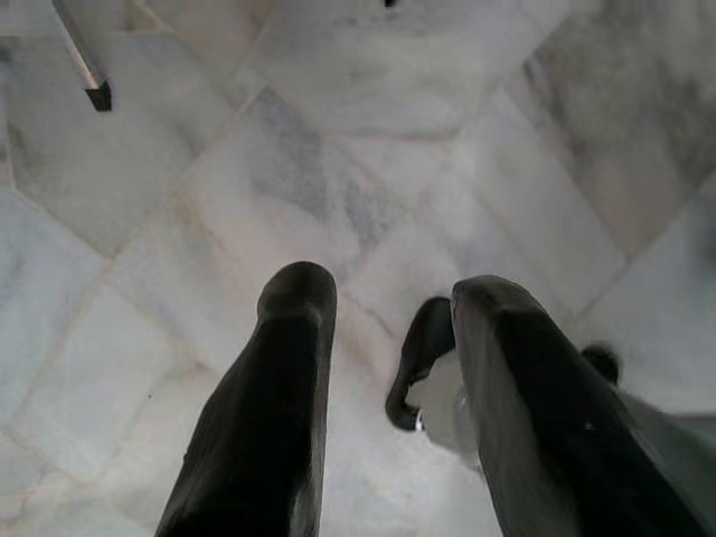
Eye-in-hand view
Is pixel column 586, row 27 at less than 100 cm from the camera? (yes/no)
Yes
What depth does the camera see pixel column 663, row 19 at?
64.7 cm
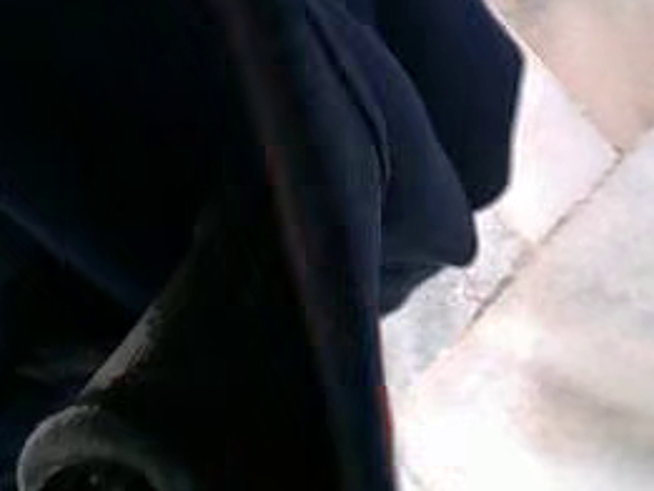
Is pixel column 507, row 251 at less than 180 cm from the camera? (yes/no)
Yes
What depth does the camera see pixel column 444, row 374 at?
78.3 cm
